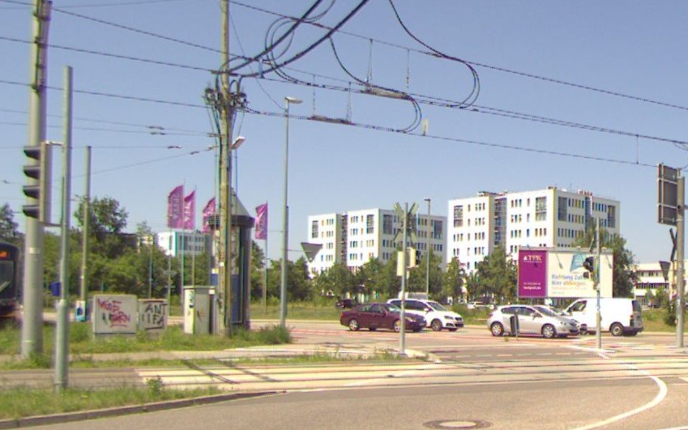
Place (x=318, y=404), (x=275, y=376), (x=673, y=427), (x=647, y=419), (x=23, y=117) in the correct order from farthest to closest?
(x=23, y=117) > (x=275, y=376) > (x=318, y=404) > (x=647, y=419) > (x=673, y=427)

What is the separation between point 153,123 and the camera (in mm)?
25851

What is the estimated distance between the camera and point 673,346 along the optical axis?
2386 cm

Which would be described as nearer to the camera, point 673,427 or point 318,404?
point 673,427

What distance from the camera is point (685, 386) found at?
492 inches

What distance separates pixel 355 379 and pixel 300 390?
2360mm

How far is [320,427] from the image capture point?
9036 mm

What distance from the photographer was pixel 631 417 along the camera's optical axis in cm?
912

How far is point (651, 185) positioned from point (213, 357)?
17.1m

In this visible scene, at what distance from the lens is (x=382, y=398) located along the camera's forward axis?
11482 millimetres

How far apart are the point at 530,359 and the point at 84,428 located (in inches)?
485

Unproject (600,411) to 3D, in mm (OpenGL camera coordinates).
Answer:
(3265, -2418, -9715)

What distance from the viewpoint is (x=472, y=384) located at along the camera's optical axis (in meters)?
13.4

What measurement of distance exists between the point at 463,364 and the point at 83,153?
27734 millimetres

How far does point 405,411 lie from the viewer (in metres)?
10.1

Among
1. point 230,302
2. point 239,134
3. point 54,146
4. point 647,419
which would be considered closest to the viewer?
point 647,419

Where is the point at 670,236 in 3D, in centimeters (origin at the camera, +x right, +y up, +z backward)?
(1225, -69, -2855)

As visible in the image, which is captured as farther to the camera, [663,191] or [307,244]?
[307,244]

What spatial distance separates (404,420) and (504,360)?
10101 mm

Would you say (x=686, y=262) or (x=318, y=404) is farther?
(x=686, y=262)

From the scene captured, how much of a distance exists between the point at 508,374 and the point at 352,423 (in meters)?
6.99

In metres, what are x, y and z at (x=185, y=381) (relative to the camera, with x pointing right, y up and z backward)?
(-2.64, -2.77, -14.30)

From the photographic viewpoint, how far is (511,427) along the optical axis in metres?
8.61
